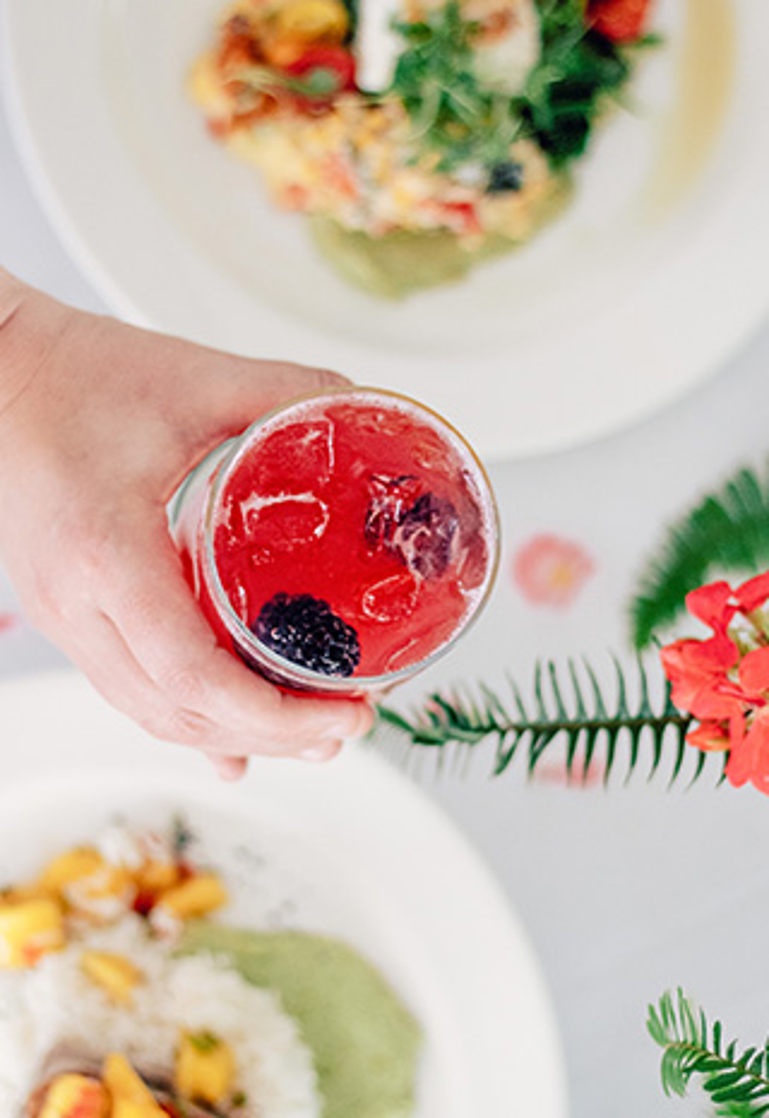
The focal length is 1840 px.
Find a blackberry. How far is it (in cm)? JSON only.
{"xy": [308, 633], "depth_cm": 46.2}
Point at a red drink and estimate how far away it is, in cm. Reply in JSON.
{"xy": [342, 542], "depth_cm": 47.0}
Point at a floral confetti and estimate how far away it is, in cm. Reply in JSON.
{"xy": [551, 571], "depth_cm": 68.6}
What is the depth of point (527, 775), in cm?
67.6
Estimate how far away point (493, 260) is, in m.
0.702
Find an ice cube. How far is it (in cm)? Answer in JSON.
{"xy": [282, 522], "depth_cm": 47.1}
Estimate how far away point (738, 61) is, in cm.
69.6
